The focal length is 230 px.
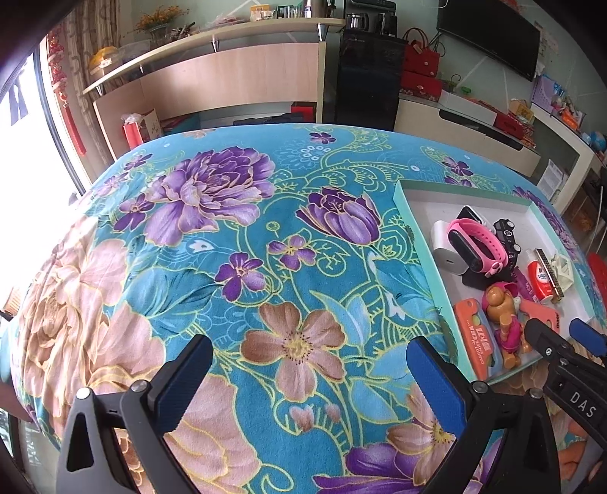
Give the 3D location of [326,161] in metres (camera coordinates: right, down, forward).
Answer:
(0.026, -0.151, 0.307)

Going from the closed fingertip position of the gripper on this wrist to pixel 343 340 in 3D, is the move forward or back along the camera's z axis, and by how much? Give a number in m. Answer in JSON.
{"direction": "forward", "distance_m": 0.037}

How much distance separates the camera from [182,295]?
0.604 feet

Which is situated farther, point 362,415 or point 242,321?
point 242,321

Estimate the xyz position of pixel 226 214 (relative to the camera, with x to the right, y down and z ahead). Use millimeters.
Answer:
(-92, -60, 247)

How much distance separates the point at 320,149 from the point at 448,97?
131.6cm

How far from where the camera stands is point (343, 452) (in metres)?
0.118

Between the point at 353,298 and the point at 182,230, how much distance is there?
0.195 m

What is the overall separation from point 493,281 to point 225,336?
9.80 inches

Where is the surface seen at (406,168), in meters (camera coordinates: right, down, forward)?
(0.150, -0.151, 0.309)

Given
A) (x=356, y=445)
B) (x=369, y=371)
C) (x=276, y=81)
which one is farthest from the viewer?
(x=276, y=81)

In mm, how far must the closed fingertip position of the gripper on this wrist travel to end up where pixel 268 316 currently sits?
57

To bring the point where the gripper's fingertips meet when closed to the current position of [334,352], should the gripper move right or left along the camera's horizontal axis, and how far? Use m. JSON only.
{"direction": "right", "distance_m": 0.019}

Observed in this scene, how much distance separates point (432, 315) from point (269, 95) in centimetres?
148.0

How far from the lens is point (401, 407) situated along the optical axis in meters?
0.134

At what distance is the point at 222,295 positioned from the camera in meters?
0.186

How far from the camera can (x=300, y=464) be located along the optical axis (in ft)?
0.371

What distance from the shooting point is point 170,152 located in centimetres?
34.8

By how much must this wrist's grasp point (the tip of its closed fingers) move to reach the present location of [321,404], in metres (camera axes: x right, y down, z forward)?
(0.009, 0.057, 0.008)

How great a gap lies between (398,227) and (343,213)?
6.4 cm

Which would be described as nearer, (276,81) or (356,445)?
(356,445)

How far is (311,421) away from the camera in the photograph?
13.1cm

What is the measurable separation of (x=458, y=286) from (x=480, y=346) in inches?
2.79

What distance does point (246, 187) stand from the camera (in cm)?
27.6

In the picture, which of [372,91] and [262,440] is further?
[372,91]

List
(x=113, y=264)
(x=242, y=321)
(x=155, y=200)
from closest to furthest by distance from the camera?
(x=242, y=321)
(x=113, y=264)
(x=155, y=200)

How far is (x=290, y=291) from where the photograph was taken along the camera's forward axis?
19.2 centimetres
